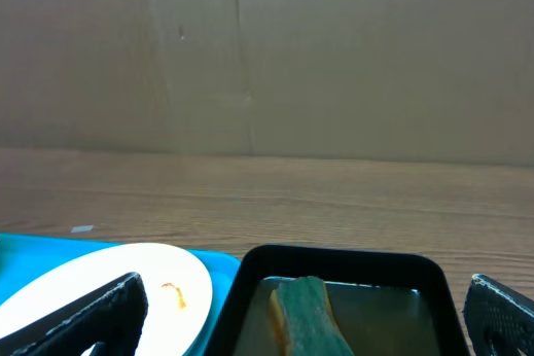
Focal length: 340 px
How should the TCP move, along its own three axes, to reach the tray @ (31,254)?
Left by 32.1 cm / down by 18.0 cm / forward by 23.7 cm.
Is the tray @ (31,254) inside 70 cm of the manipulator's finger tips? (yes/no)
Yes.
